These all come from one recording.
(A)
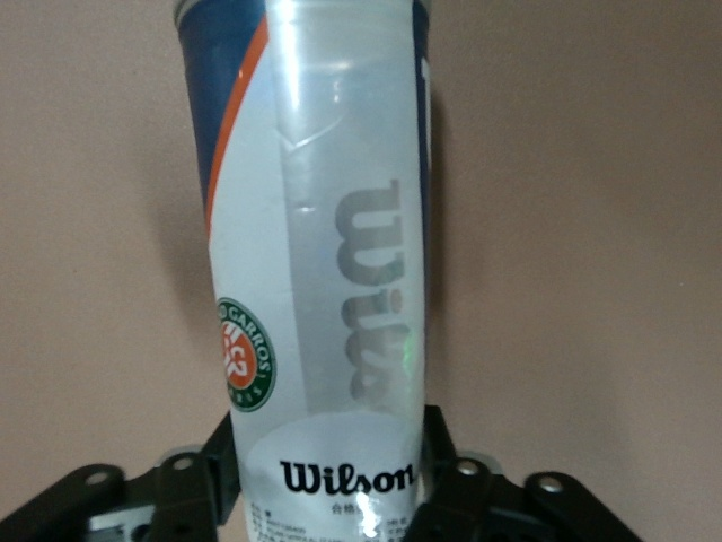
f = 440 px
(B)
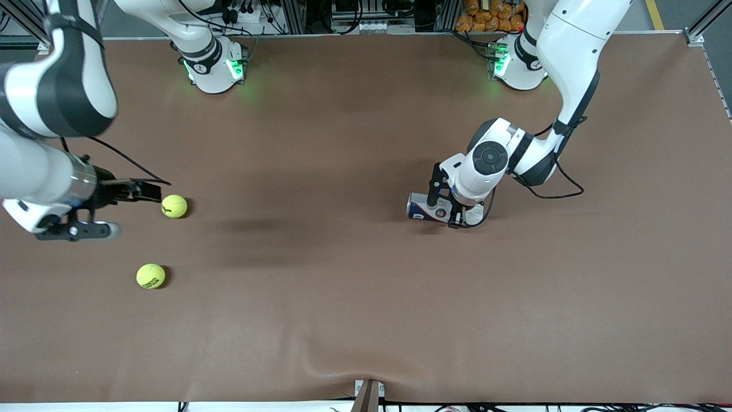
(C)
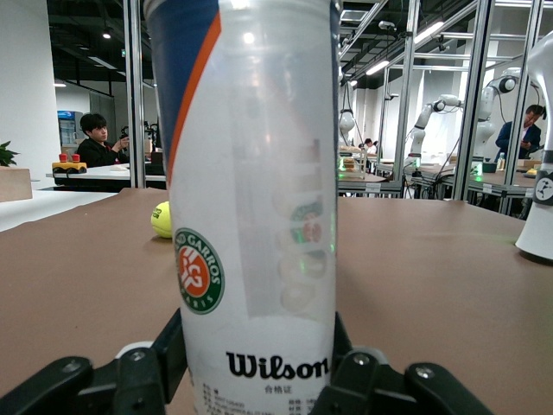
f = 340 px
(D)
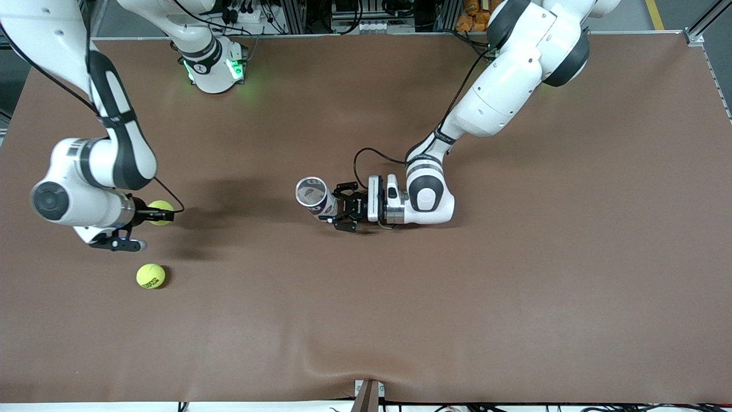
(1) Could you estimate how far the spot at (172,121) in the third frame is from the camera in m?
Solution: The camera sees the spot at (172,121) in the third frame at a depth of 0.111 m.
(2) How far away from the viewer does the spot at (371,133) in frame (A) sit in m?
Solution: Measured from the camera, the spot at (371,133) in frame (A) is 0.103 m away.
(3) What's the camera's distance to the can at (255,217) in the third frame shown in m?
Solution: The can at (255,217) in the third frame shown has a depth from the camera of 0.108 m.
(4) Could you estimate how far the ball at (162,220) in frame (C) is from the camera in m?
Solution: The estimated depth of the ball at (162,220) in frame (C) from the camera is 0.563 m.
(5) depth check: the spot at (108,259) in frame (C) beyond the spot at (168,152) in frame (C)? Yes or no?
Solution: Yes.
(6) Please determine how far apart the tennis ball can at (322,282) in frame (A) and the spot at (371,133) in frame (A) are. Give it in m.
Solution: The actual distance between the tennis ball can at (322,282) in frame (A) and the spot at (371,133) in frame (A) is close to 0.037 m.
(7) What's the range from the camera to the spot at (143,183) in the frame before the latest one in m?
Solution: The distance between the lens and the spot at (143,183) in the frame before the latest one is 1.214 m.
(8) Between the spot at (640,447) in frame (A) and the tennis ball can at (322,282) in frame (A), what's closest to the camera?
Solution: Comparing how far the spot at (640,447) in frame (A) and the tennis ball can at (322,282) in frame (A) are from the camera, the nearer is the tennis ball can at (322,282) in frame (A).
